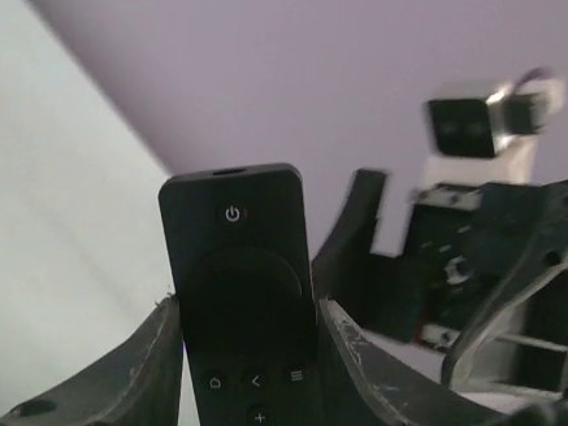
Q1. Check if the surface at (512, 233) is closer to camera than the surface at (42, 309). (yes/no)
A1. yes

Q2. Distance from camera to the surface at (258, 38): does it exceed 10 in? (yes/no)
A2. yes

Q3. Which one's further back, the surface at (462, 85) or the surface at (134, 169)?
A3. surface at (134, 169)

